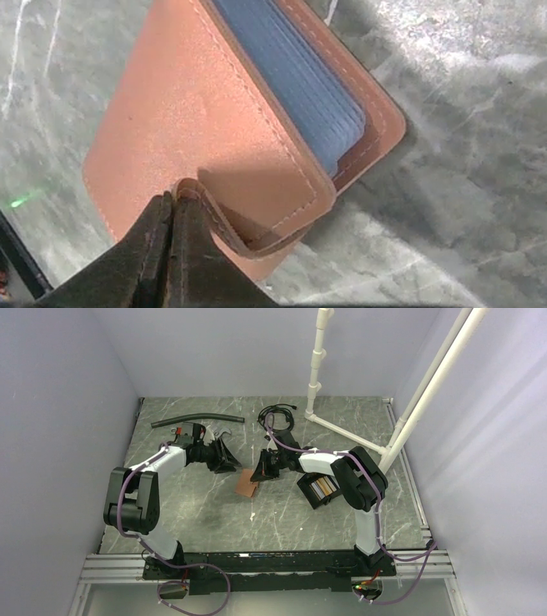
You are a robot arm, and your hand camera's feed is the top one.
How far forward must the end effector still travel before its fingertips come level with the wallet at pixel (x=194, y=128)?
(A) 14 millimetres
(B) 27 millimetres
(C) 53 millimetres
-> (A) 14 millimetres
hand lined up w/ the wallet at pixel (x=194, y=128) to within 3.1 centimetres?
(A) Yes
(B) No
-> (A) Yes
